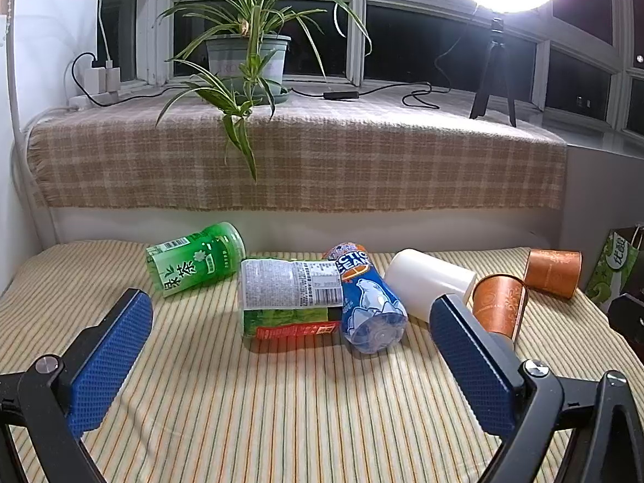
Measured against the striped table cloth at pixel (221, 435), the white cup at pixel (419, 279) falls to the right in the image.
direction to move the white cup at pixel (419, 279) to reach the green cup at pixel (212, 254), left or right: left
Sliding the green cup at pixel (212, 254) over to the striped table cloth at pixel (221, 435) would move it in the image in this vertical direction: down.
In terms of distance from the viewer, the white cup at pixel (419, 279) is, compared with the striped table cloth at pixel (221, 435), farther.
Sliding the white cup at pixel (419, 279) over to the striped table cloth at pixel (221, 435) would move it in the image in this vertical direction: down.
